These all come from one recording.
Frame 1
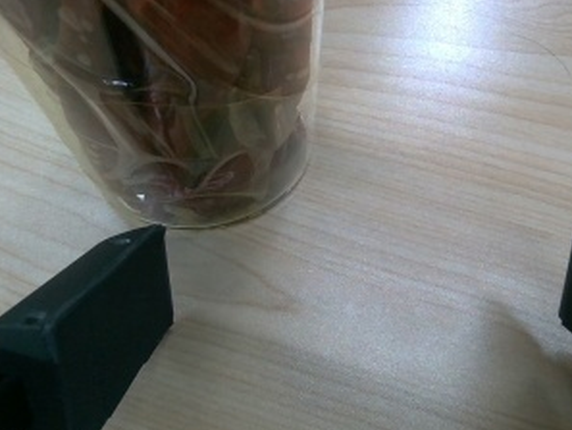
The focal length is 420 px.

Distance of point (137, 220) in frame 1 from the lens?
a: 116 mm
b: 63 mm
a

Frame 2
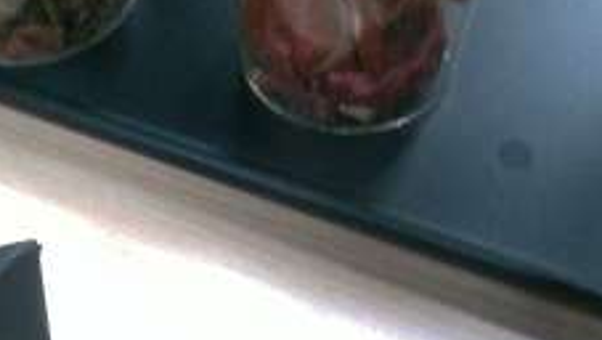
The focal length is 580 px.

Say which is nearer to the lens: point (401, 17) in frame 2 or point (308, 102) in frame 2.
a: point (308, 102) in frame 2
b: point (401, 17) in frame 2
b

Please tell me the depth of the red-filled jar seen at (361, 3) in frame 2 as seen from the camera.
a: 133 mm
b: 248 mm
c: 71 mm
a

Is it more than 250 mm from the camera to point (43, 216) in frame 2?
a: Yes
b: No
b

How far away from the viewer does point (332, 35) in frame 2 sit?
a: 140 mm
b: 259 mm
a

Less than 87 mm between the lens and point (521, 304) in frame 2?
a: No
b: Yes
a

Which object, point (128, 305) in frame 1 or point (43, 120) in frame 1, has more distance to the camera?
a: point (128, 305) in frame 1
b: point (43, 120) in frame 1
b

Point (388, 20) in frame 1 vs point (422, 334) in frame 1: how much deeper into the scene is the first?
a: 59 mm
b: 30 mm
a

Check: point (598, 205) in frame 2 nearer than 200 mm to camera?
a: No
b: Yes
b

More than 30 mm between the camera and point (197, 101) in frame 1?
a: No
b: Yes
b

